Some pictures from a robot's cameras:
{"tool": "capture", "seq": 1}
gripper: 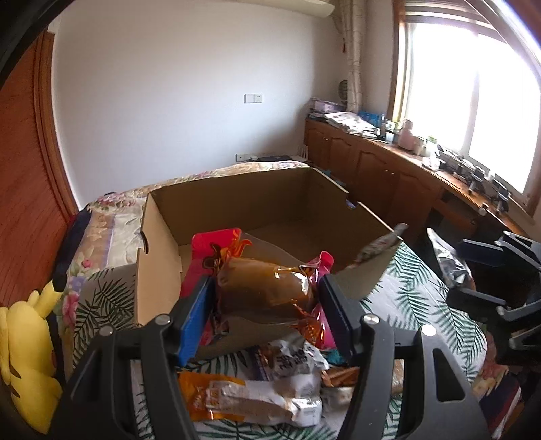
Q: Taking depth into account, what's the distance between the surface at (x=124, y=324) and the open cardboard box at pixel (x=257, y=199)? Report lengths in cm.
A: 31.9
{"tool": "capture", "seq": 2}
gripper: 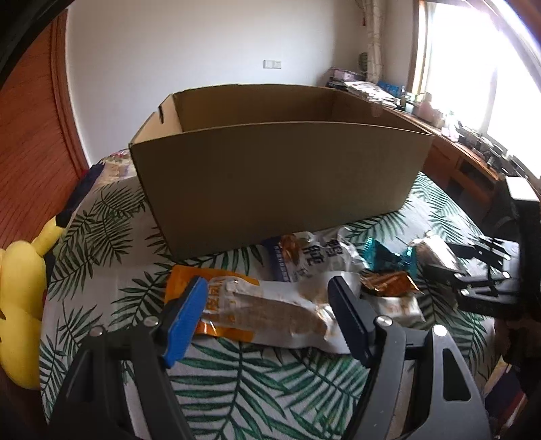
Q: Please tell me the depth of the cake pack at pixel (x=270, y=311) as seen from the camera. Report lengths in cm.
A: 14.3
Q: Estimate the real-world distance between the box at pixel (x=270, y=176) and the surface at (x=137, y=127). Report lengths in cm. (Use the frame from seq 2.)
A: 202.8
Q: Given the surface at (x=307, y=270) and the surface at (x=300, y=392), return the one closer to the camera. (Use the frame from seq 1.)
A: surface at (x=307, y=270)
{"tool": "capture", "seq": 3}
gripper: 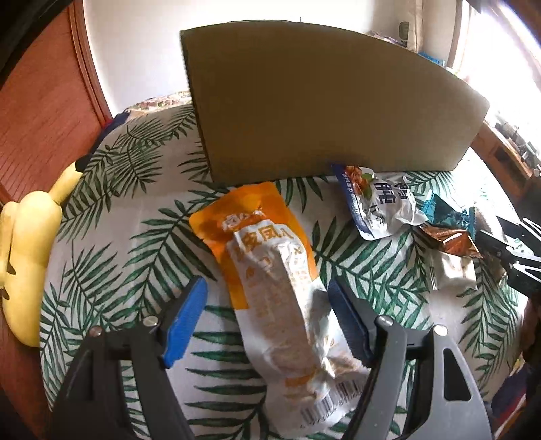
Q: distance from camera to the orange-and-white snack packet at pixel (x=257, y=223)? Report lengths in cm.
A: 13.1
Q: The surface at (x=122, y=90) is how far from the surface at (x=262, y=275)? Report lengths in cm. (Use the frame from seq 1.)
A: 199.2
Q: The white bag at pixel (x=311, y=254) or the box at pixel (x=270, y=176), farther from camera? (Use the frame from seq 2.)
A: white bag
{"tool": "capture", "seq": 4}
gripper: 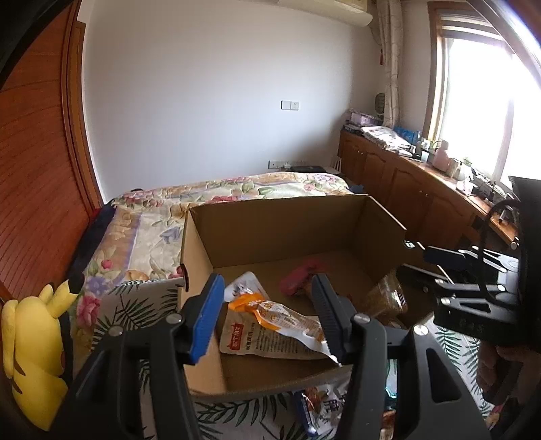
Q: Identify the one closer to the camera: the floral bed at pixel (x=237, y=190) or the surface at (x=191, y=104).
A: floral bed at pixel (x=237, y=190)
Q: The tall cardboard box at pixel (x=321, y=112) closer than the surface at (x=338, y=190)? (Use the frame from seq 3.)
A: Yep.
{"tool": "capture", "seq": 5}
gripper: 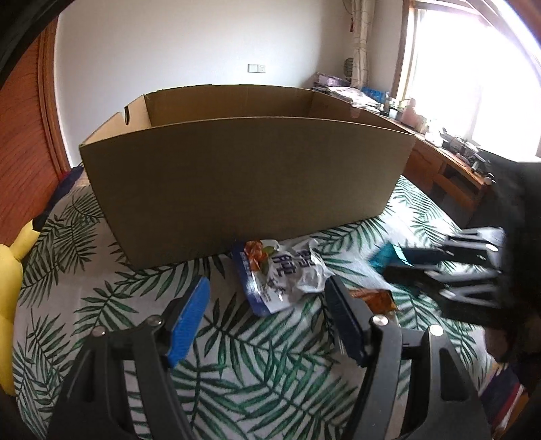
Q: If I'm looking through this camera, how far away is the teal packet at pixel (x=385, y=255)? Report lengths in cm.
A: 16.9
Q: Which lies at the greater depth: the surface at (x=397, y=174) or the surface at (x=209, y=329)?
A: surface at (x=397, y=174)
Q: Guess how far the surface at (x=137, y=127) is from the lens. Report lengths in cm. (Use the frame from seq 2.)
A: 150.3
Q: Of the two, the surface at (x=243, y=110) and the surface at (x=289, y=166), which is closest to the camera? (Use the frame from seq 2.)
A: surface at (x=289, y=166)
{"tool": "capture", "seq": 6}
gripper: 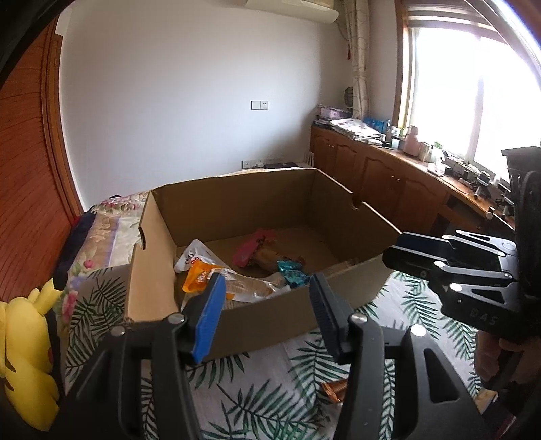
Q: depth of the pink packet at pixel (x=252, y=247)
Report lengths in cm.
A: 35.5
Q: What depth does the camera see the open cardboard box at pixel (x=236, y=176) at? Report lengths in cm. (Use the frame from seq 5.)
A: 13.6
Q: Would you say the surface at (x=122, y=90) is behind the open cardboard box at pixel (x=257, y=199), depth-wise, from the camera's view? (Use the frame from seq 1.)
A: Yep.
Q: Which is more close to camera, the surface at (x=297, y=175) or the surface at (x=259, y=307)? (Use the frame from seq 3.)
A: surface at (x=259, y=307)
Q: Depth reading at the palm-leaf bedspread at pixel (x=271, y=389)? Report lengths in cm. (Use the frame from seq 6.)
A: 18.2
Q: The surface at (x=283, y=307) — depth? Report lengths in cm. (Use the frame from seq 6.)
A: 16.9
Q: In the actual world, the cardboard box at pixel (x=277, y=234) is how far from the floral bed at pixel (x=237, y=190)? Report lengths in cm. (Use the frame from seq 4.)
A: 83.9
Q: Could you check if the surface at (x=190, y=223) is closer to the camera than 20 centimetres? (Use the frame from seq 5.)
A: Yep.
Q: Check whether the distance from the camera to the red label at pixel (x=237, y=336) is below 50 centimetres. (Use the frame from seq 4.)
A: Yep.
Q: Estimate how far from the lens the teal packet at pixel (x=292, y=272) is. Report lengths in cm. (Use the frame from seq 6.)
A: 29.5
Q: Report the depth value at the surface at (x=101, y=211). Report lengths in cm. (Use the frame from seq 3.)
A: 15.4
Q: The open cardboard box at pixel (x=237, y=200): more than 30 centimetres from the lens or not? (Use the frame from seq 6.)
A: Yep.
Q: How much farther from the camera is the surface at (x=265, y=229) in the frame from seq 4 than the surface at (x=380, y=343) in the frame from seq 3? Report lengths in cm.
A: 26.7
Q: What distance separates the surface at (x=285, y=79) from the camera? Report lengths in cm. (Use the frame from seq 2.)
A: 166.8
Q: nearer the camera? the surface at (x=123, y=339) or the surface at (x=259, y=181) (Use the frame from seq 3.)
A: surface at (x=123, y=339)
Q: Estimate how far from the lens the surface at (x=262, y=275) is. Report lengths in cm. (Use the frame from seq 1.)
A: 10.0
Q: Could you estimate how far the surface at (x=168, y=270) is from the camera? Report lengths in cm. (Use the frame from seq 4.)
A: 65.7
